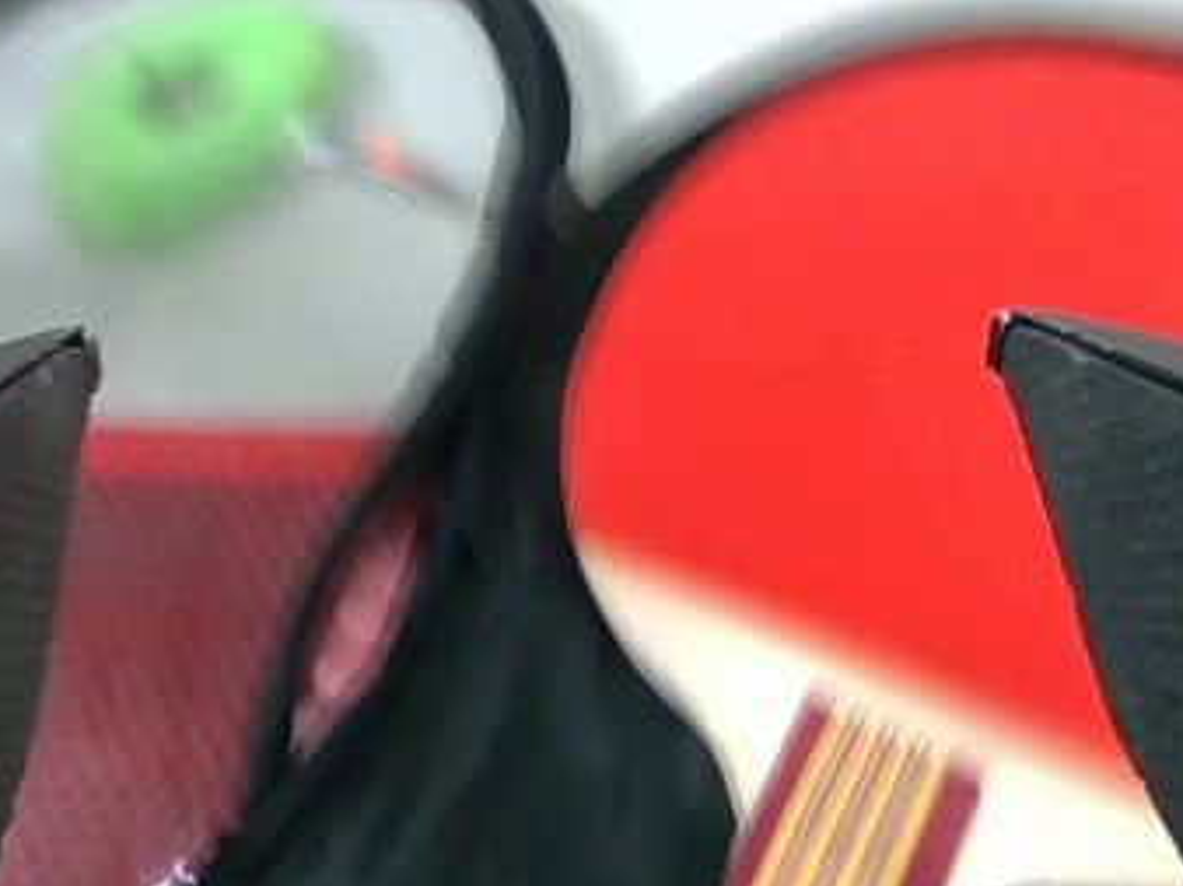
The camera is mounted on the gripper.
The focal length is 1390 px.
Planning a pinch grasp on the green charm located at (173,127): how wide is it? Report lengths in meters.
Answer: I'd estimate 0.077m.
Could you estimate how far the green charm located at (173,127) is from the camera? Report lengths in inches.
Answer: The green charm located at (173,127) sits about 13.0in away.
